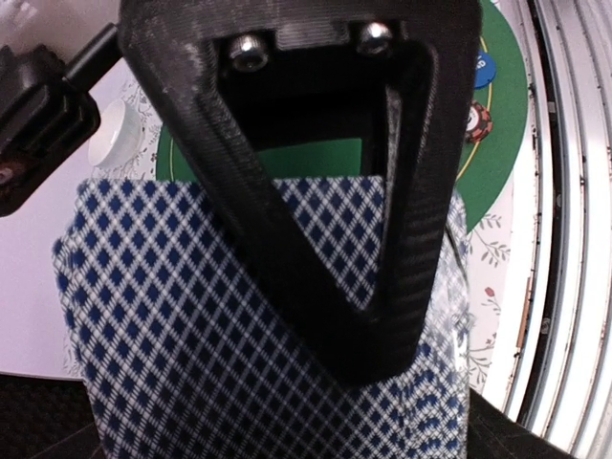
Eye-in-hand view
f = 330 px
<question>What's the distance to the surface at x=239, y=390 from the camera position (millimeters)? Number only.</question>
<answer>58</answer>
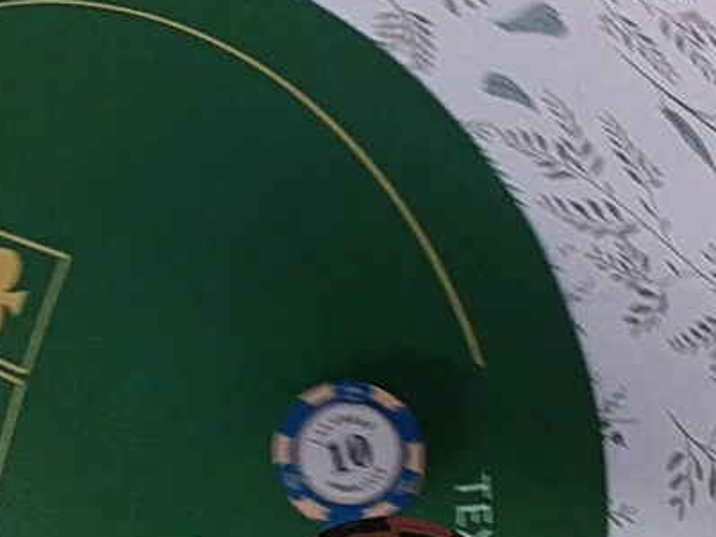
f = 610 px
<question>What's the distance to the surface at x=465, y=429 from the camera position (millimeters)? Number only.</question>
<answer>186</answer>
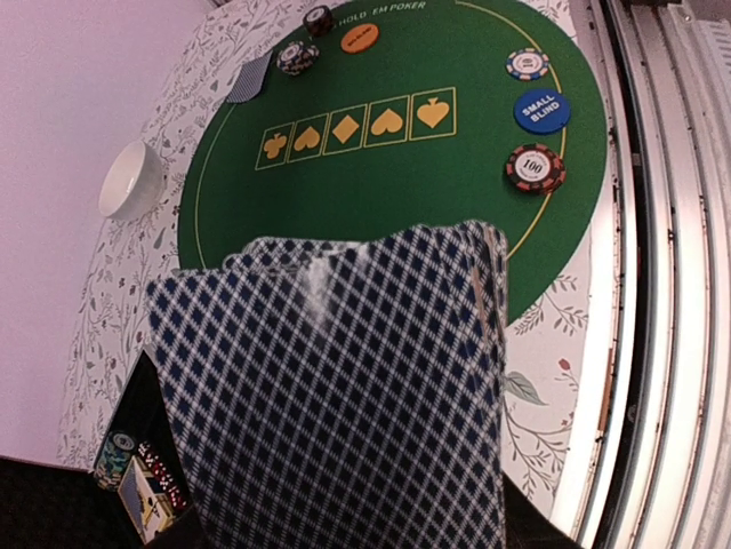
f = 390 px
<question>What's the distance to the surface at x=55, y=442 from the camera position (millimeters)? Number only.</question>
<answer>485</answer>
